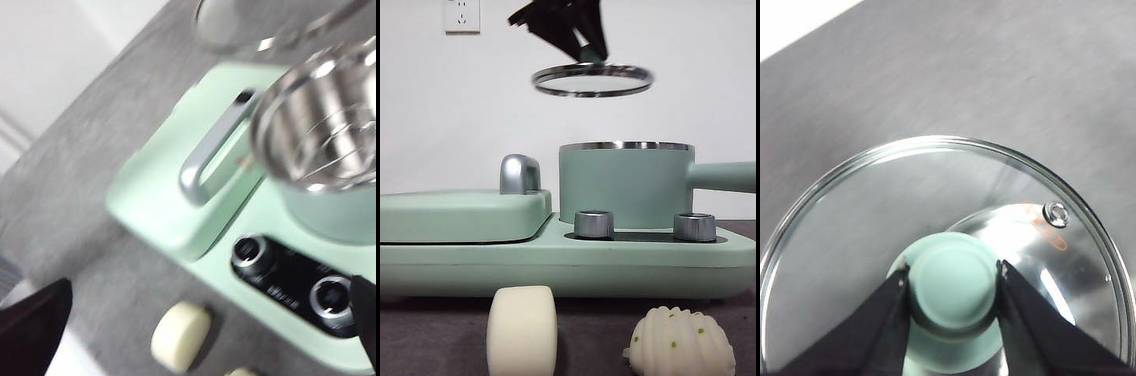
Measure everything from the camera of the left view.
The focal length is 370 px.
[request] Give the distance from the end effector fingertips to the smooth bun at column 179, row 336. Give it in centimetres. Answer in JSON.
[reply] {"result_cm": 25.8}
